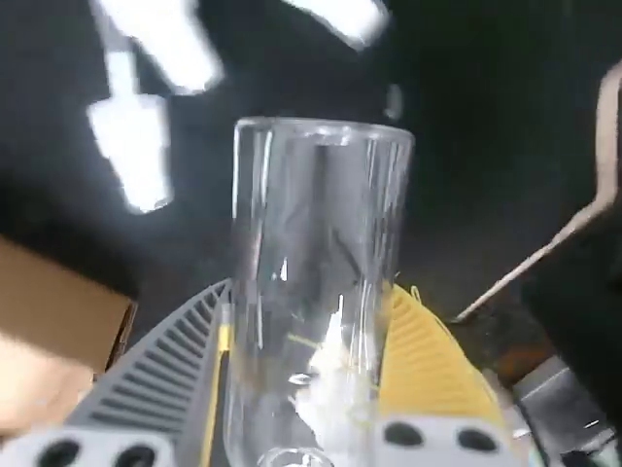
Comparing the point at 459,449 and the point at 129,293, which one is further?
the point at 129,293

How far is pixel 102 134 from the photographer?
0.188 metres

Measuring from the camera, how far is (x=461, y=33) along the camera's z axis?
0.172 m

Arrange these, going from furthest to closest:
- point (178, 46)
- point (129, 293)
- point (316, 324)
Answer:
1. point (129, 293)
2. point (178, 46)
3. point (316, 324)

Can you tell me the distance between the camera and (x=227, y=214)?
0.682 feet

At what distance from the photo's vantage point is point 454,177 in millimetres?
202

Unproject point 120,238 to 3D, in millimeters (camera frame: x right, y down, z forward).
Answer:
(-86, 5, 213)

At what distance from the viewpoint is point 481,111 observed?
18.7 centimetres

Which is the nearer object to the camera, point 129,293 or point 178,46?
point 178,46

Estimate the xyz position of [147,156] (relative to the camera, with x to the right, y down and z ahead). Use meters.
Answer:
(-0.066, -0.031, 0.193)

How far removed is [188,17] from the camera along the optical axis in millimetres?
166

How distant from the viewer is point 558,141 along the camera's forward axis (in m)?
0.195

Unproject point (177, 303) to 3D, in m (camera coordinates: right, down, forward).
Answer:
(-0.064, 0.040, 0.234)

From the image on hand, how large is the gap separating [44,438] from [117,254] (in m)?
0.144

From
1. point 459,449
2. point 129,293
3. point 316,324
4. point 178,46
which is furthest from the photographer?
point 129,293

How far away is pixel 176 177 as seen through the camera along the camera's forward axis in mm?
198

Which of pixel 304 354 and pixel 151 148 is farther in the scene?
pixel 151 148

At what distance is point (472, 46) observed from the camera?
0.175 m

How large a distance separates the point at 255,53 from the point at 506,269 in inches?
6.42

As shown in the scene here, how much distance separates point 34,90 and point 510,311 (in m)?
0.254

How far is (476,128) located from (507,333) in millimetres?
127

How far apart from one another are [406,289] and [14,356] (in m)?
0.219

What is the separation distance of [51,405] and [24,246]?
112 mm
